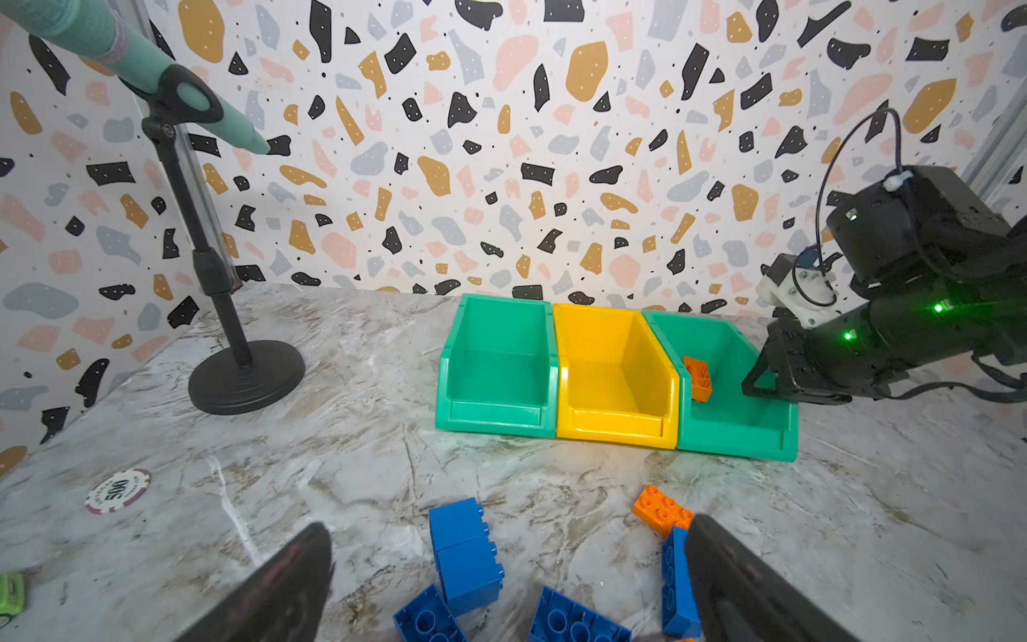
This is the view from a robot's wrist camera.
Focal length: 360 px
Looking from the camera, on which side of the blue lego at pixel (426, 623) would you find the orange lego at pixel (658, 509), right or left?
right
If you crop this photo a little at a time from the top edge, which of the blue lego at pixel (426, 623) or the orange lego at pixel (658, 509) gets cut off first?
the orange lego
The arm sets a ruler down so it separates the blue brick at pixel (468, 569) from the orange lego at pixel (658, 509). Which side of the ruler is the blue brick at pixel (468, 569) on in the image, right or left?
left
